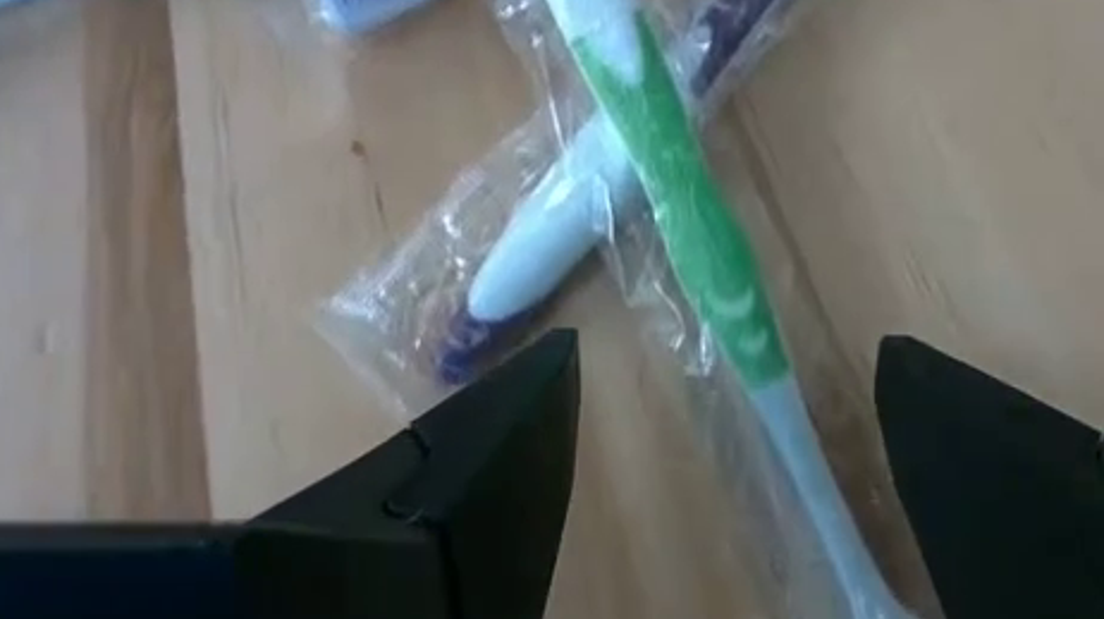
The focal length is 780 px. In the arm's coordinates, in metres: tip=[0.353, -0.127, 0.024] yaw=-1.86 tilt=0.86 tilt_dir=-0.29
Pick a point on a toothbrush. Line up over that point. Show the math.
Toothbrush: pixel (598, 13)
Going straight down, the gripper lands at: (730, 387)
Gap right in the image ~ -0.019 m
Gap up in the image ~ 0.055 m
Image right, in the arm's axes = (cos(yaw), sin(yaw)) = (cos(-1.86), sin(-1.86)) = (-0.285, -0.958)
Image up, in the arm's axes = (-sin(yaw), cos(yaw)) = (0.958, -0.285)
Move = gap right * image right + gap up * image up = -0.019 * (-0.285, -0.958) + 0.055 * (0.958, -0.285) = (0.058, 0.003) m
New position = tip + move = (0.353, -0.127) + (0.058, 0.003) = (0.411, -0.124) m
Distance to move = sqrt(0.058**2 + 0.003**2) = 0.058 m
Lined up already (within 0.02 m)? 0.058 >= 0.02, so no
